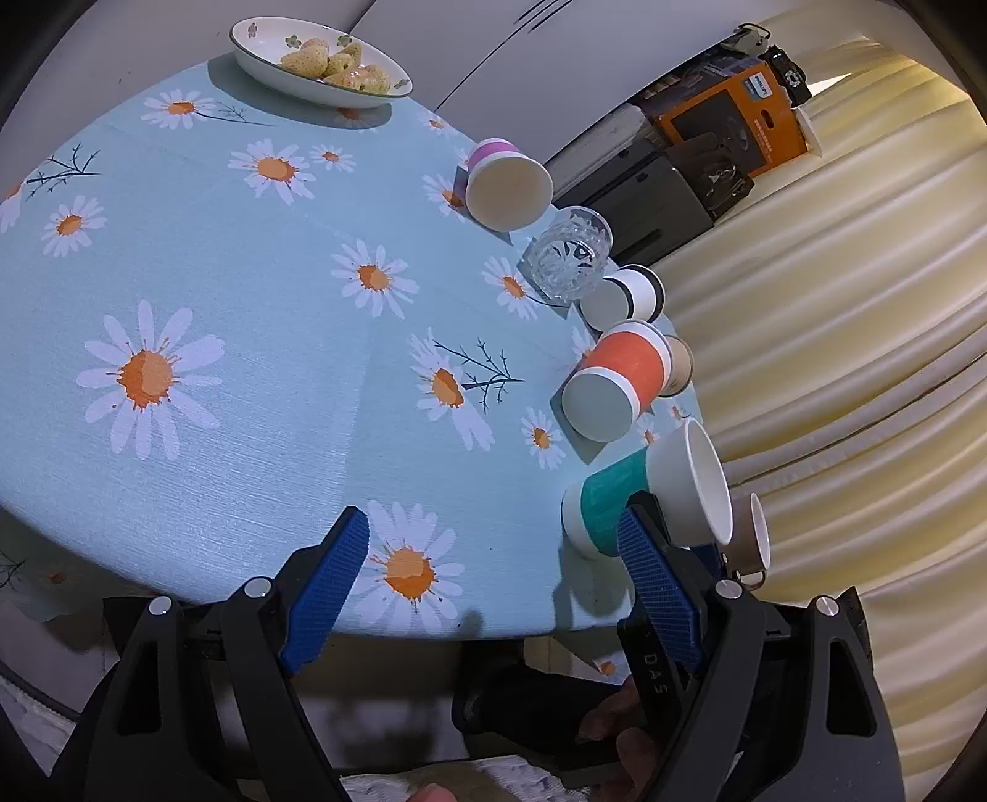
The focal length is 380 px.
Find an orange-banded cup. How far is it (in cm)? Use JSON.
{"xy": [618, 380], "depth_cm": 24.1}
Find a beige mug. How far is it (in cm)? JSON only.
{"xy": [748, 549], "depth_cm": 34.0}
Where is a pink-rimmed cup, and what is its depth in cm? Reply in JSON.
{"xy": [509, 190], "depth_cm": 28.3}
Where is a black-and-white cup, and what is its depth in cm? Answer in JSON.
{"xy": [632, 293], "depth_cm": 35.1}
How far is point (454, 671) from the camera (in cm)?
54.9
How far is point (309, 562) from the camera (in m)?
0.08
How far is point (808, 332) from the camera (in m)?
0.81
